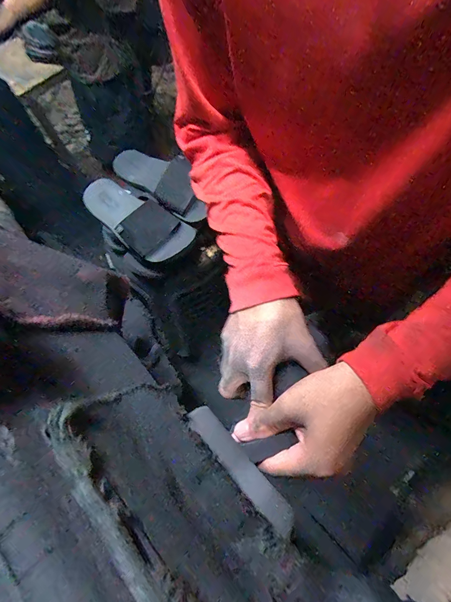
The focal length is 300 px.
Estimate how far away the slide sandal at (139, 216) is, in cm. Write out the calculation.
Opposite edges: (88, 185), (183, 251)
Physical span ≈ 25.8 cm
Span in the image = sqrt((183 - 88)^2 + (251 - 185)^2) = 116 px
Depth = focal length * physical span / span in the image = 300 * 25.8 / 116 = 66.7 cm
